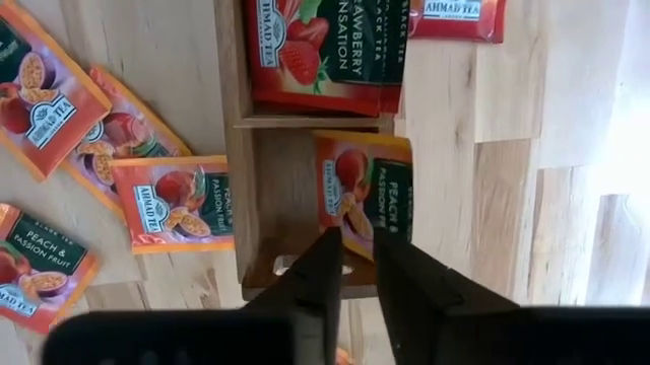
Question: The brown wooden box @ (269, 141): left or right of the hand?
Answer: left

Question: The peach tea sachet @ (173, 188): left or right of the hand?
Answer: left

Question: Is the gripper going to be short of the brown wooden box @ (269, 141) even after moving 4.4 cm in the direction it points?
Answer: yep

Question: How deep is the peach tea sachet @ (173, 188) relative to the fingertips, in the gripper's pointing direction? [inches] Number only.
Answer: 3.4

